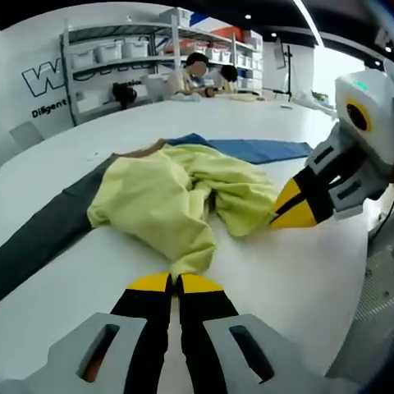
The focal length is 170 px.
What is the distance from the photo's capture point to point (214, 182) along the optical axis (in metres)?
0.22

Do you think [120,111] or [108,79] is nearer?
[120,111]

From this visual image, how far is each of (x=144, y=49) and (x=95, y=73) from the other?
81.2 cm

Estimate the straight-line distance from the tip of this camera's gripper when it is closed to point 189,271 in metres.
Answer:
0.01

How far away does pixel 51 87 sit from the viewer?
4.417 ft

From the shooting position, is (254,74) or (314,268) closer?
(314,268)

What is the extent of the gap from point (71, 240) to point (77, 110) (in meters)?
1.92

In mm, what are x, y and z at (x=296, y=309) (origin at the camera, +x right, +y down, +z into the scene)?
(101, 107, 123)

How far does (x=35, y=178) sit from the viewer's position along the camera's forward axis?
31.1 centimetres

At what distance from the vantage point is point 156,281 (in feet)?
0.29

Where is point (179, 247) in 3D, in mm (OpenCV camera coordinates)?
(-14, 41, 136)

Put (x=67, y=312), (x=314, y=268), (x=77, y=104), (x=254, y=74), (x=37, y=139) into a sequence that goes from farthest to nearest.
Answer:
(x=254, y=74), (x=77, y=104), (x=37, y=139), (x=314, y=268), (x=67, y=312)

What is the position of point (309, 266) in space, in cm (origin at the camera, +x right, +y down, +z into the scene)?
(13.2, 7.8, 15.8)

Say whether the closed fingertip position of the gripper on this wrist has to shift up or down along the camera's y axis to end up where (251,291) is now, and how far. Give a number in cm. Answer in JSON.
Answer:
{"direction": "down", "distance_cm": 4.0}

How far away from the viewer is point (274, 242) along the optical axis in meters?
0.19

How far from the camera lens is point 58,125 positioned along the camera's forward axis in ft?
5.53

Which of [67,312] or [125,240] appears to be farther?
[125,240]

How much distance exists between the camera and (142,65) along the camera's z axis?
2164 millimetres

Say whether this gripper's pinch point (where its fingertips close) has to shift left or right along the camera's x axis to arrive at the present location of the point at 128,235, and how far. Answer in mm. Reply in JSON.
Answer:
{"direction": "left", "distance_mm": 64}

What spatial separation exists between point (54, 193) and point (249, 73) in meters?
4.97

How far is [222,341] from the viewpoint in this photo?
0.04m

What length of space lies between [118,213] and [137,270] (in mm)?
65

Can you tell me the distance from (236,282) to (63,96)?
2.70 metres

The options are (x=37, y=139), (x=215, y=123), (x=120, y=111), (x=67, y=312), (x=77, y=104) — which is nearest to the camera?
(x=67, y=312)

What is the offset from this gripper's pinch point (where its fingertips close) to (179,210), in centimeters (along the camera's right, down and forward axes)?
(0.2, -3.9, 2.1)

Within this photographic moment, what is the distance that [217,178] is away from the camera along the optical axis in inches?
8.74

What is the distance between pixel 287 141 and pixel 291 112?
0.67m
